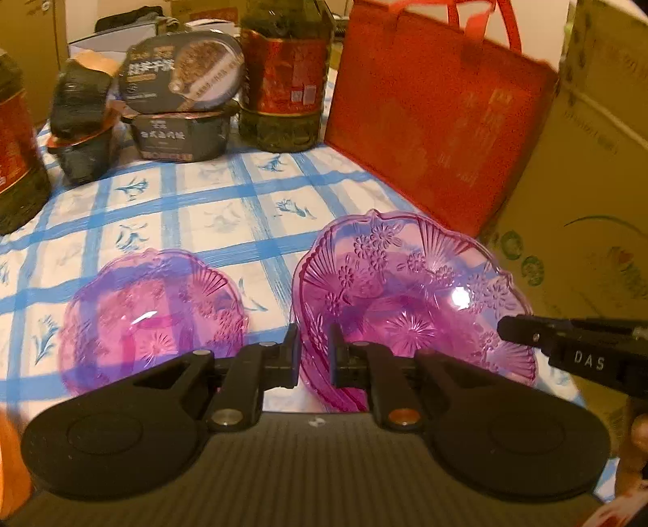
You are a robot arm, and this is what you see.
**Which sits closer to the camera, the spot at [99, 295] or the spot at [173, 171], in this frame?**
It's the spot at [99, 295].

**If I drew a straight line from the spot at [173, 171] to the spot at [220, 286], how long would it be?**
I'd say 0.264 m.

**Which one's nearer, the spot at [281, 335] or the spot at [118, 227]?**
Should be the spot at [281, 335].

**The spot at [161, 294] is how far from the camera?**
0.277 m or so.

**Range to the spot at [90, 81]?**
Somewhere near 0.285 m.

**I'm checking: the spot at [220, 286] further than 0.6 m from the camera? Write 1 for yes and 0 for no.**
0

